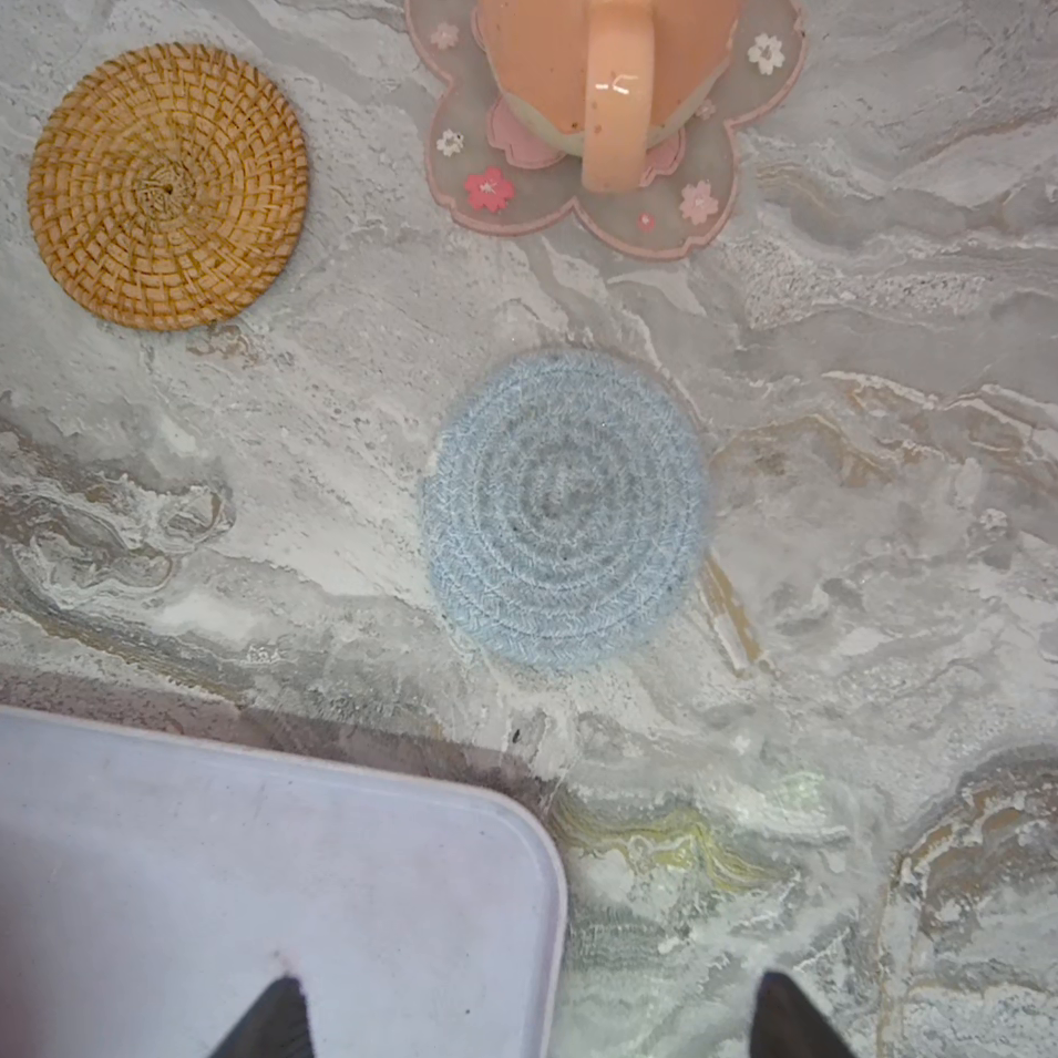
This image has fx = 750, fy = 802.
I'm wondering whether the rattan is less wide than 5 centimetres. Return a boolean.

false

